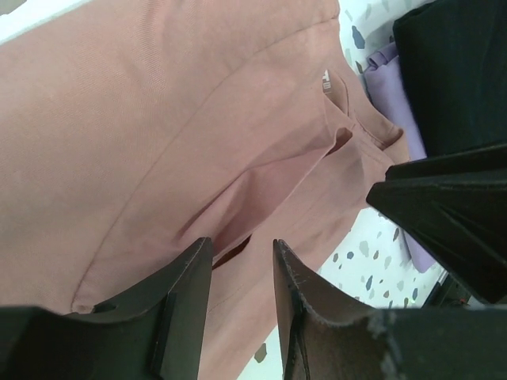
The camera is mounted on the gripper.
How far ahead, along the approach direction, is the cloth seen at x=166, y=123 from the gripper fingers?
4.9 centimeters
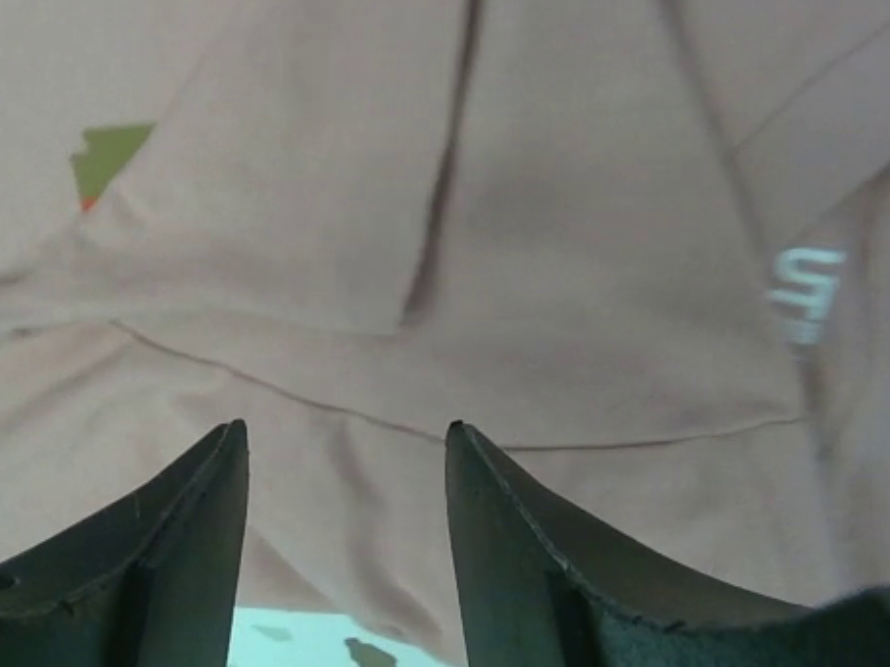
How far ahead, along the approach direction, is the cloth seen at x=485, y=161 from the gripper fingers?
7.5 centimeters
